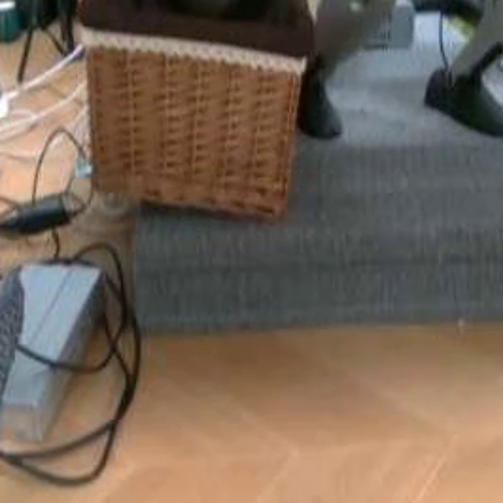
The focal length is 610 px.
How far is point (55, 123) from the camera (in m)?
1.55
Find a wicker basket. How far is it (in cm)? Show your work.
Pixel: (191, 118)
Endpoints: (88, 111), (291, 138)
Span in pixels = sqrt((291 - 88)**2 + (138 - 111)**2) = 205 px
True span ~ 28.6 cm
Depth = focal length * true span / span in pixels = 610 * 28.6 / 205 = 85.1 cm
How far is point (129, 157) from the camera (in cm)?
88.2
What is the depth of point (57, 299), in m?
0.91
